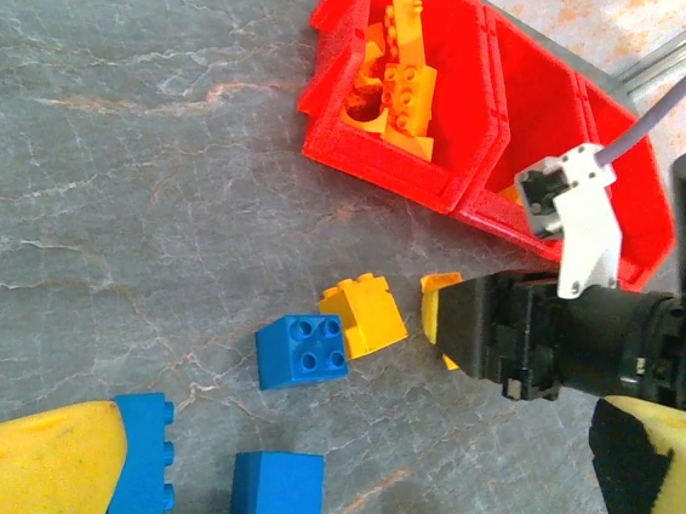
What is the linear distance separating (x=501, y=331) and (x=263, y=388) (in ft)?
0.421

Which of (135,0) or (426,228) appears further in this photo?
(426,228)

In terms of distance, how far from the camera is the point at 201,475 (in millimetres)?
224

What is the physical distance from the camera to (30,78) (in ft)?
0.803

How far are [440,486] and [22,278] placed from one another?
0.254m

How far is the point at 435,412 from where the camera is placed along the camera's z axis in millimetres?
311

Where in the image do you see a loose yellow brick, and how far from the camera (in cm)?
[360,314], 26.7 cm

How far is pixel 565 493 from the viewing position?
34.8cm

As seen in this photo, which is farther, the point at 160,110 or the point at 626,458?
the point at 160,110

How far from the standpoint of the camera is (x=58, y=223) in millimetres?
228

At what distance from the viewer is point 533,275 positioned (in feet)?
0.858

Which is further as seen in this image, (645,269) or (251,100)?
(645,269)

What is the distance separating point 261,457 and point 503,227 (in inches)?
9.80

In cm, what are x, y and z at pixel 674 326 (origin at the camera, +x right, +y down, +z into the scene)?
(14.6, 3.1, 20.6)

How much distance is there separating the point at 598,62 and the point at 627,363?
0.691 m

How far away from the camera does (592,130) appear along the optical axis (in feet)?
1.336

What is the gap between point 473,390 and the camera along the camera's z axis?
33.5 cm

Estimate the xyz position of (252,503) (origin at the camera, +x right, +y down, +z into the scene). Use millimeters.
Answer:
(-39, 106, 205)
